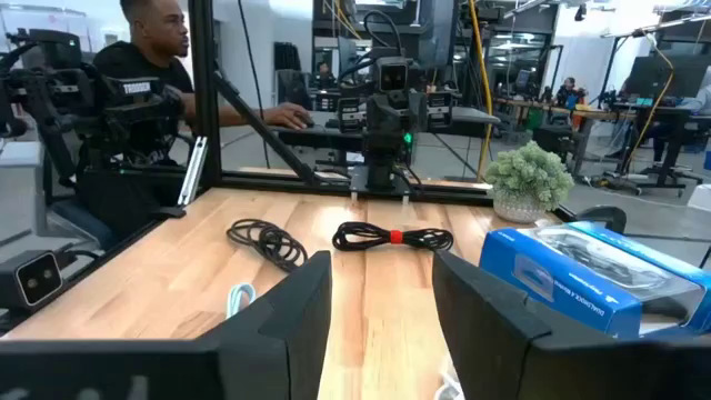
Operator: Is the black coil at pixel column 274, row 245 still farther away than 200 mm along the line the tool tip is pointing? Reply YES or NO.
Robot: YES
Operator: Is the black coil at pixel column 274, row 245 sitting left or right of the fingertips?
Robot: left
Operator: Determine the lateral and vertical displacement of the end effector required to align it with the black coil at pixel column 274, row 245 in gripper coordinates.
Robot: 123 mm to the left, 176 mm down
